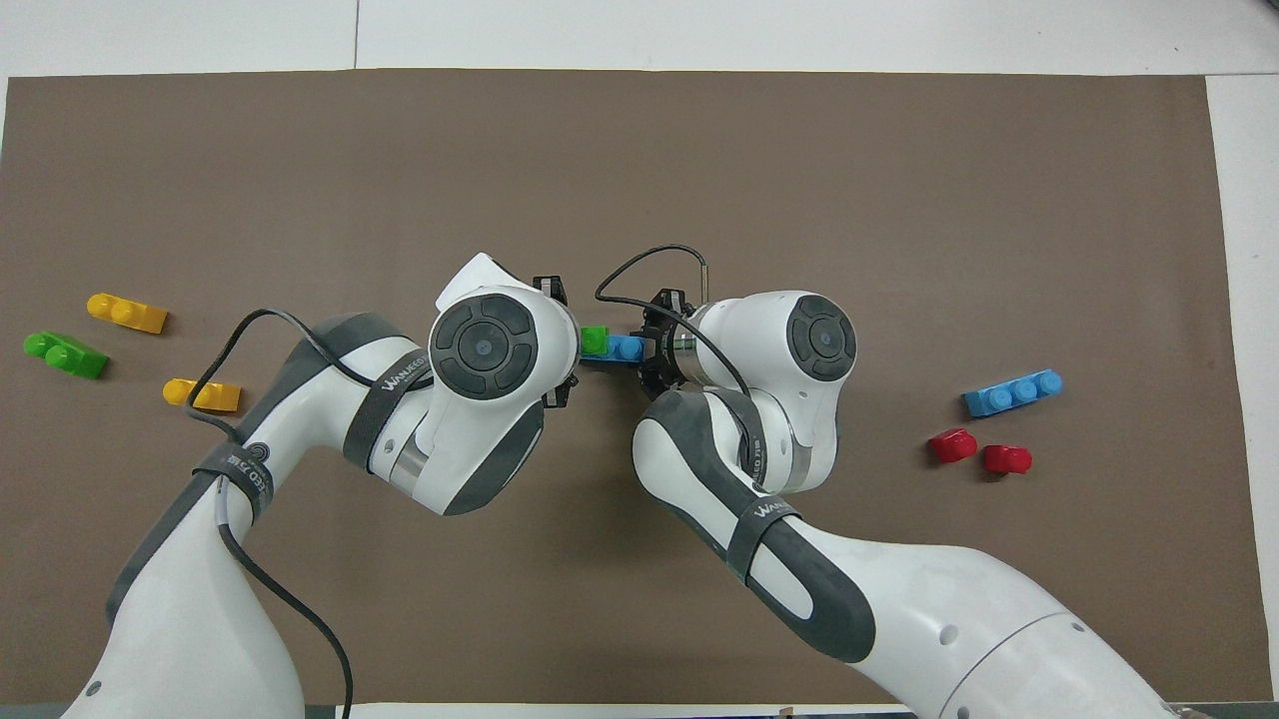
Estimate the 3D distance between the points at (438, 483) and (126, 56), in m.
0.858
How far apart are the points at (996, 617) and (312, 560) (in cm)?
73.9
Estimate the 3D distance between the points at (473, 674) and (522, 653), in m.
0.063
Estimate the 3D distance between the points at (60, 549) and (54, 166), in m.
0.488
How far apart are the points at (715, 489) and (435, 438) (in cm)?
20.0
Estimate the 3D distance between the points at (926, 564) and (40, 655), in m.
0.994
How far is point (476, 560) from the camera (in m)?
0.835
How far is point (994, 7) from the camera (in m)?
0.918
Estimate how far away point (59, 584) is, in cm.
82.1
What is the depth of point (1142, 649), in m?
0.814
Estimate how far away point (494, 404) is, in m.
0.445
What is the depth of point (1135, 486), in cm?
84.1
